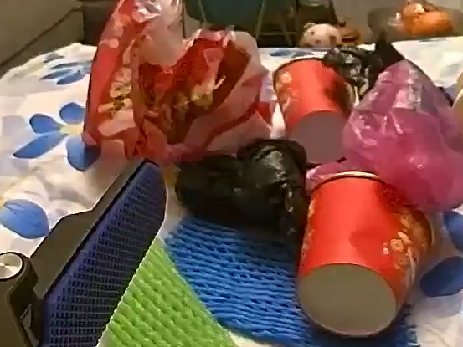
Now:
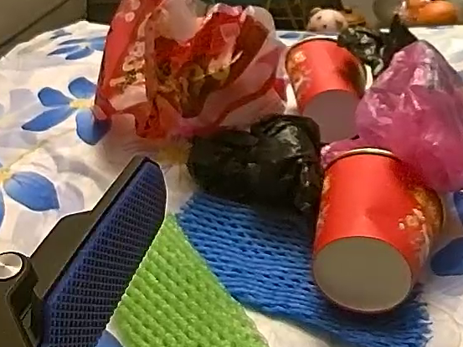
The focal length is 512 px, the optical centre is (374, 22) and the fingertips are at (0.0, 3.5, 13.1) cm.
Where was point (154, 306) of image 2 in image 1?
[140, 333]
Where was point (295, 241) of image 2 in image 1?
[283, 264]
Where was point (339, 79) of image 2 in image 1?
[326, 99]
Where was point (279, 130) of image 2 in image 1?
[263, 154]
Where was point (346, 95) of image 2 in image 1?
[333, 116]
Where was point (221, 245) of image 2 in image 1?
[209, 270]
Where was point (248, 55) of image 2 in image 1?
[231, 80]
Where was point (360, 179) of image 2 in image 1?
[345, 203]
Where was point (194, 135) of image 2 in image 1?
[182, 160]
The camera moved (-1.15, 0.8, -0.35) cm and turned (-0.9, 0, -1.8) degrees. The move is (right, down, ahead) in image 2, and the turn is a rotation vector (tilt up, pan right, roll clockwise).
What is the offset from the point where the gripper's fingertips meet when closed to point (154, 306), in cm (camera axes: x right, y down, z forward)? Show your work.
In image 1: (140, 333)
Lens distortion: too large to triangulate
Depth by eye ≈ 19.9 cm
Right of the camera ≈ -10.5 cm
Down from the camera ≈ 13.5 cm
Offset = (right, down, depth) - fingertips = (-10.5, 13.5, 19.9) - (0.0, 3.5, 13.1) = (-10.5, 10.0, 6.8) cm
Between the fingers? no
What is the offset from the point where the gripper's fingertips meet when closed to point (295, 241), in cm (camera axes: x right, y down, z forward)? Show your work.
In image 1: (283, 264)
Lens distortion: too large to triangulate
Depth by eye ≈ 28.3 cm
Right of the camera ≈ -4.7 cm
Down from the camera ≈ 13.1 cm
Offset = (right, down, depth) - fingertips = (-4.7, 13.1, 28.3) - (0.0, 3.5, 13.1) = (-4.7, 9.6, 15.2) cm
Between the fingers? no
